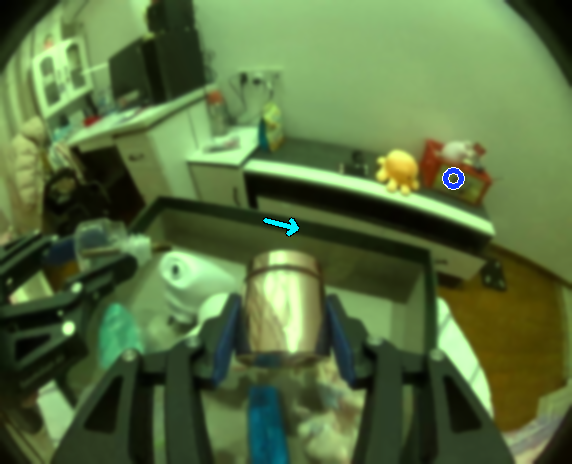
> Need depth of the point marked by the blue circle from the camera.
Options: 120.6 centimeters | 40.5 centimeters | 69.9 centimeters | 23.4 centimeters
69.9 centimeters
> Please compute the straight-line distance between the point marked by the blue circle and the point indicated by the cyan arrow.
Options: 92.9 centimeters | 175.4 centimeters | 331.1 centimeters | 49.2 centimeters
92.9 centimeters
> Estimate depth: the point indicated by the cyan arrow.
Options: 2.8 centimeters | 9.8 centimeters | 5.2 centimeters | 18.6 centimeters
18.6 centimeters
